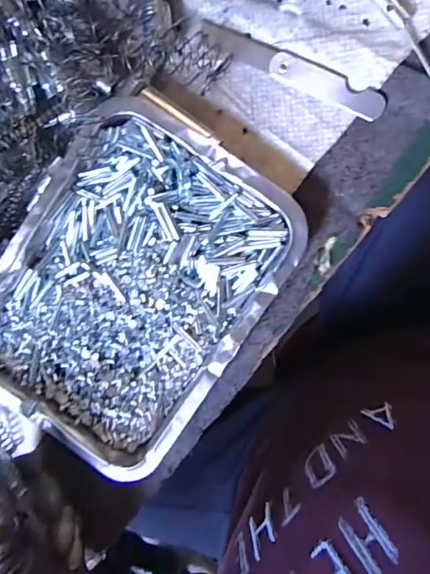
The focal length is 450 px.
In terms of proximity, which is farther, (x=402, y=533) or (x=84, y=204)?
(x=84, y=204)

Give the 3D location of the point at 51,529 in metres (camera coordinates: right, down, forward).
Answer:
(-0.124, 0.181, 0.377)

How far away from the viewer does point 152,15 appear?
311mm

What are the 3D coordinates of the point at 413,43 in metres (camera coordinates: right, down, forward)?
(0.139, -0.170, 0.296)

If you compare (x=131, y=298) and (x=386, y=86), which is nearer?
(x=386, y=86)

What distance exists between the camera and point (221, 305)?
0.347m

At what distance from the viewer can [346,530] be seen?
26.4 centimetres

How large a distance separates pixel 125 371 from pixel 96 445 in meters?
0.060

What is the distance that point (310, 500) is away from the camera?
0.294 meters

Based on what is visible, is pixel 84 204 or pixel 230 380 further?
pixel 230 380

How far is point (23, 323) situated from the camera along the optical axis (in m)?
0.377

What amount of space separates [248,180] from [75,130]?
13.2 centimetres

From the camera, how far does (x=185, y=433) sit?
1.280 feet

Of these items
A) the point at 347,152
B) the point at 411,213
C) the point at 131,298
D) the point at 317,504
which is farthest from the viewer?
the point at 411,213

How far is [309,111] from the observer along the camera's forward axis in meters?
0.322

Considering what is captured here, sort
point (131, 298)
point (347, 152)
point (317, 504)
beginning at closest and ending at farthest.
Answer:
point (317, 504), point (347, 152), point (131, 298)

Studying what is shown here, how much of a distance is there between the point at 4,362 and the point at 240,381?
7.51 inches

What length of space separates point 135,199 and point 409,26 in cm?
23.2

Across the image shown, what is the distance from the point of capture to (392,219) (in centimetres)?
47.5

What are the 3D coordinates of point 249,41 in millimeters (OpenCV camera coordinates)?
(26, -181, 314)

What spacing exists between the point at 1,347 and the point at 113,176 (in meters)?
0.168

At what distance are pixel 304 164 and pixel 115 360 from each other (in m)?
0.217

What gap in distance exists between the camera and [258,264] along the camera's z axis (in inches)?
13.17
